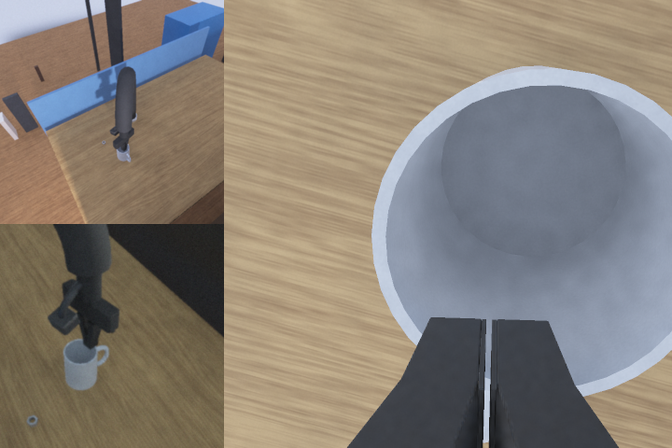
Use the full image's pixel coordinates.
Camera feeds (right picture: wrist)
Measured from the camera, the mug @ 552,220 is 200 mm away.
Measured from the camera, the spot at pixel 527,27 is 186 mm away.
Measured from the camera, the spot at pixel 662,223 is 141 mm away.
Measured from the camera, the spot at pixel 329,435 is 243 mm away.
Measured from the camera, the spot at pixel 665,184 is 137 mm away.
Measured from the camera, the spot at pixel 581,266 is 180 mm away.
